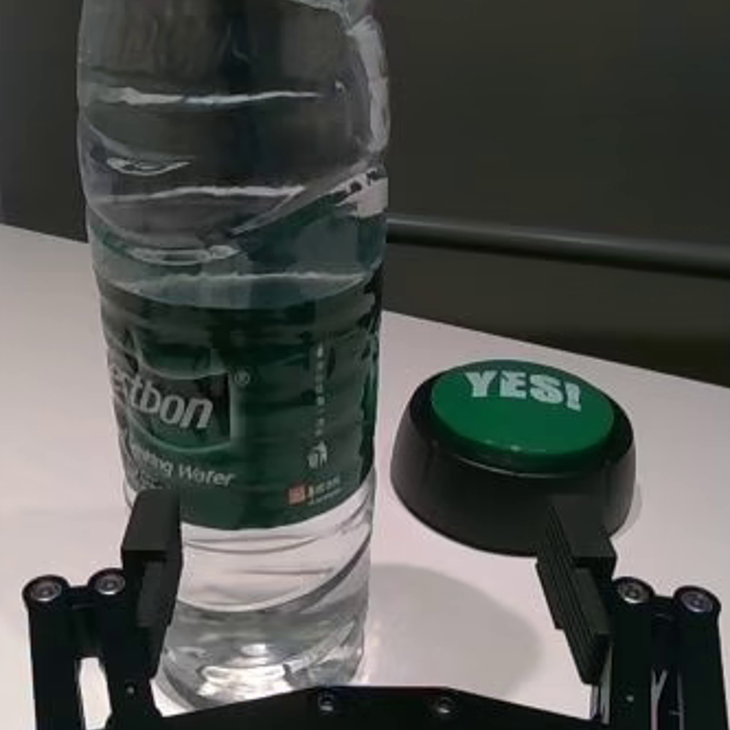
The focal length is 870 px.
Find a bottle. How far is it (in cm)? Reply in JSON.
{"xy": [229, 62], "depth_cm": 14.4}
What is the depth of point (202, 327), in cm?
16.7
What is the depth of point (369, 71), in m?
0.160
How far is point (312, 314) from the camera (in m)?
0.171
